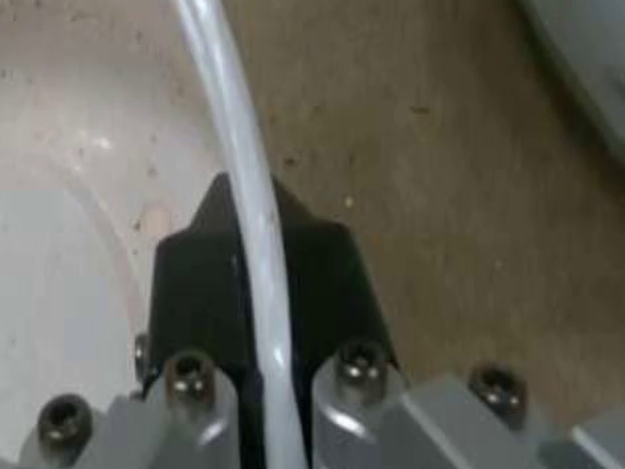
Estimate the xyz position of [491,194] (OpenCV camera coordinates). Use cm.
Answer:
(19.4, -3.5, 76.7)

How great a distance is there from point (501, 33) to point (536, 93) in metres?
0.064

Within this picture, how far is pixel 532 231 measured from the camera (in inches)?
29.68

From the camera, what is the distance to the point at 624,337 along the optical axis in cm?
72.6

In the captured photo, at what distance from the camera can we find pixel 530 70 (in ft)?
2.495

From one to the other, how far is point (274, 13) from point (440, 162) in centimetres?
25.8

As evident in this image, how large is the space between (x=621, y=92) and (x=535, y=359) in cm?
25.6

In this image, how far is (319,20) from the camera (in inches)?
32.79

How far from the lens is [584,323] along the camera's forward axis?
736 millimetres

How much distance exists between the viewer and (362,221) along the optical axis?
0.808 metres

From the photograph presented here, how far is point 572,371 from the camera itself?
0.738m

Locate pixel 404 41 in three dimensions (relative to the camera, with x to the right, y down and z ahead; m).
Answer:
(0.108, -0.175, 0.801)

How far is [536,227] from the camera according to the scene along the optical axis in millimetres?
753

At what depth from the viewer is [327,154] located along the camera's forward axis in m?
0.824

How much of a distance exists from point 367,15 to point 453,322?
11.51 inches

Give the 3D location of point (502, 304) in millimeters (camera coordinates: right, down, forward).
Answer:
(201, 55, 759)
